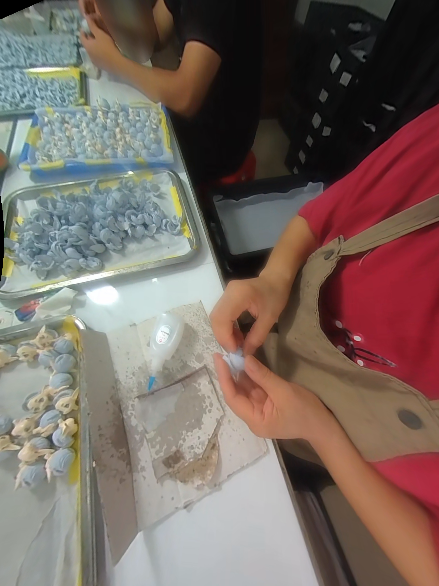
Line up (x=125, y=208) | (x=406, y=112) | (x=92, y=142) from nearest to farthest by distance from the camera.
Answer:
1. (x=125, y=208)
2. (x=92, y=142)
3. (x=406, y=112)

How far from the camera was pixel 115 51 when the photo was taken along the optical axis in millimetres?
556

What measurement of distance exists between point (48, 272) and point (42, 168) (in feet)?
0.887

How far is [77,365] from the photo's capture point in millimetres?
288

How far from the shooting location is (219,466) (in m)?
0.244

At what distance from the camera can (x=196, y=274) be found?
0.380 m

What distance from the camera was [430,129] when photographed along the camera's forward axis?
17.7 centimetres

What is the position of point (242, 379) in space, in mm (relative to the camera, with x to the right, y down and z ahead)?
(29, 110, 254)

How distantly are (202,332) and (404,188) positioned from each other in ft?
0.936

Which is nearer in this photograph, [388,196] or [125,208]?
[388,196]

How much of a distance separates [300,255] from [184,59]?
678 mm

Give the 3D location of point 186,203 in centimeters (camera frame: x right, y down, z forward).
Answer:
(-7.0, -19.1, 42.6)

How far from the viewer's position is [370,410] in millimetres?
182

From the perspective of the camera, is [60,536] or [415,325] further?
[60,536]

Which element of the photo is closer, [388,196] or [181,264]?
[388,196]

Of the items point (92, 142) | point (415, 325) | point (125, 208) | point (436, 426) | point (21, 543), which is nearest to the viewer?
point (436, 426)

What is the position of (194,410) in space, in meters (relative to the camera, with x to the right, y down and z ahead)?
(-0.034, 0.159, 0.270)

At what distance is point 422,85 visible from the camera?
2.796ft

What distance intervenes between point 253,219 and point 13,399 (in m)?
0.840

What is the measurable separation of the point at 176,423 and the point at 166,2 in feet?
4.000

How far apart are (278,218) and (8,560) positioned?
995 millimetres

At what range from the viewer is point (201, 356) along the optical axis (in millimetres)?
303

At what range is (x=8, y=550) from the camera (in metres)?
0.212
